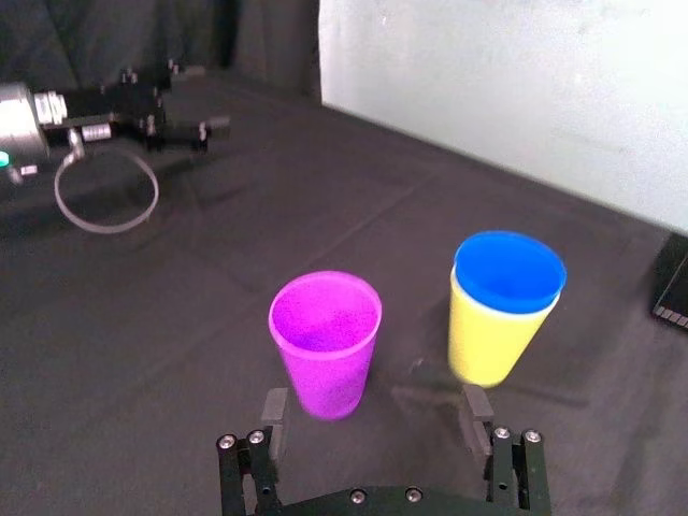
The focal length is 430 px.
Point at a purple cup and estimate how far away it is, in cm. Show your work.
Position in the image: (326, 342)
Endpoints: (303, 407), (336, 271)
Size in the image = √((336 − 303)² + (407 − 271)²) = 140 px
True size ≈ 9.1 cm
Distance = focal length × true size ÷ size in the image = 430 × 9.1 ÷ 140 = 27.9 cm
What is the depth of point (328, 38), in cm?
97.9
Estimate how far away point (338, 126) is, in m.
0.629
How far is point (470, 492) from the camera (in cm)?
24.5
